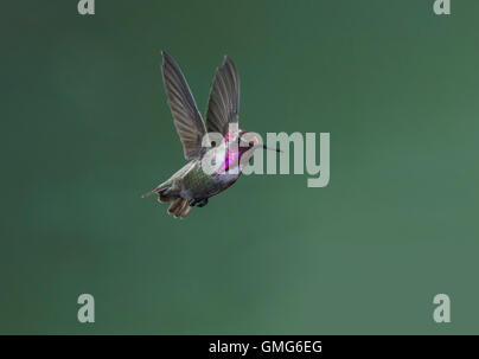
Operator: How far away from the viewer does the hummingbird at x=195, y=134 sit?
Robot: approx. 0.620 meters
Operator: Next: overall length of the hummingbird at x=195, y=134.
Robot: approx. 0.098 meters
